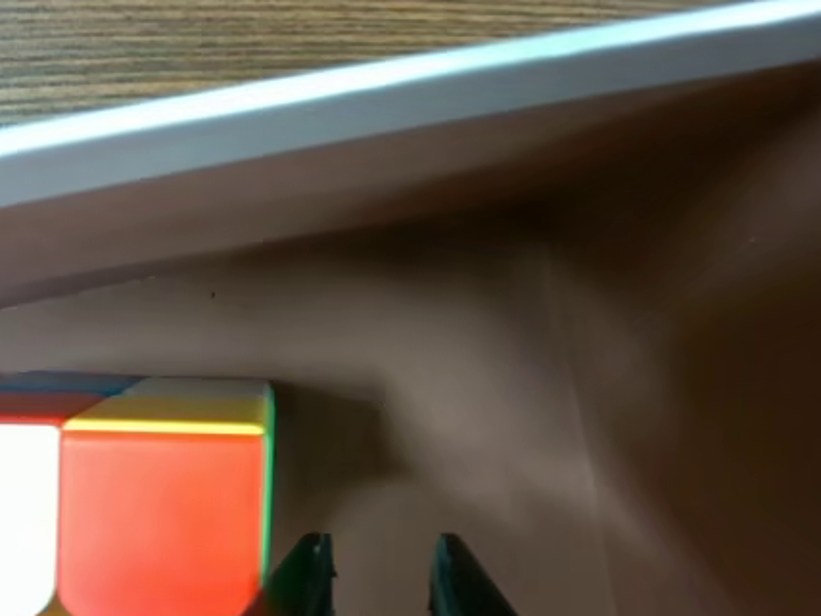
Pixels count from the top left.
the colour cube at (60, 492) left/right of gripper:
Left.
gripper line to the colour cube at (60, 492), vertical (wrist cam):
Up 1.8 centimetres.
